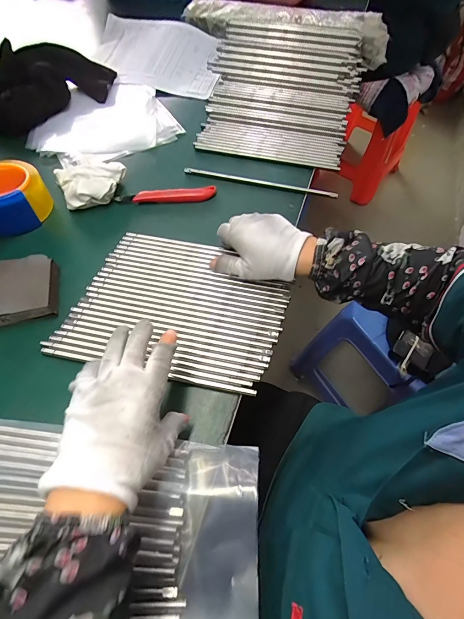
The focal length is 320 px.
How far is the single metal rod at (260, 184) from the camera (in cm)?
50.0
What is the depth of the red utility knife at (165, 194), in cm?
48.0
